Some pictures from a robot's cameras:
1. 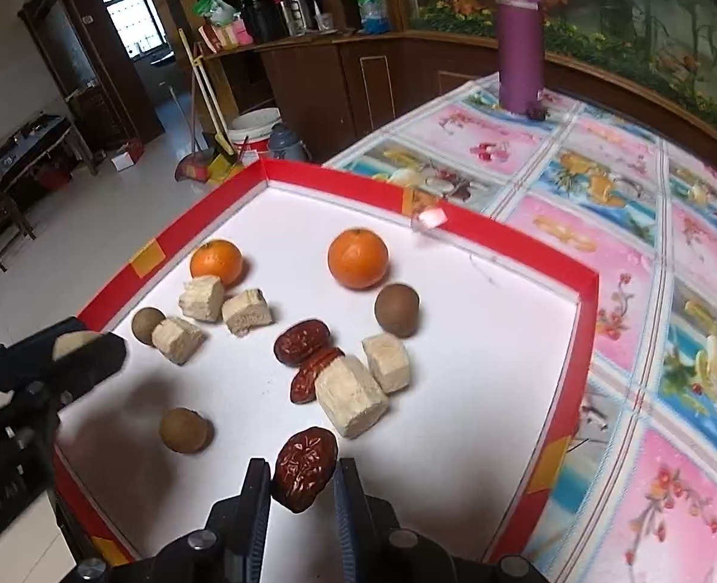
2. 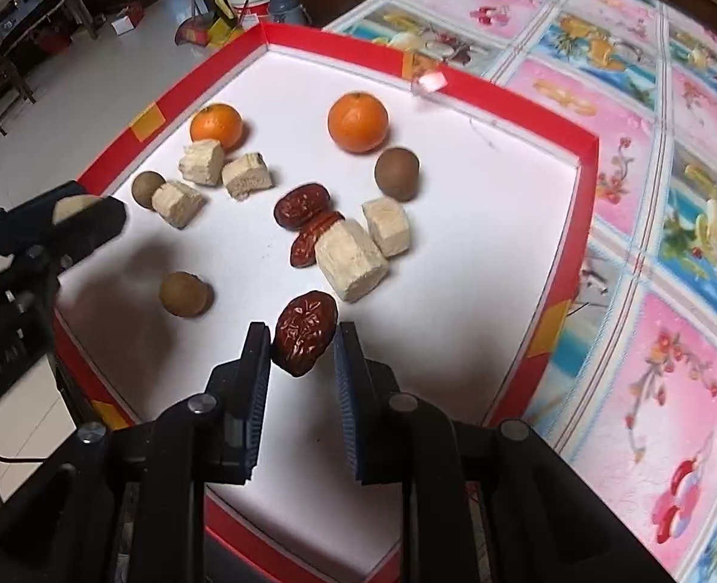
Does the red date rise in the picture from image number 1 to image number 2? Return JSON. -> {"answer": "yes"}
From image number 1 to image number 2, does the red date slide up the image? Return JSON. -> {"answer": "yes"}
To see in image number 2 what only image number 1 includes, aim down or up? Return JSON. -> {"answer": "up"}
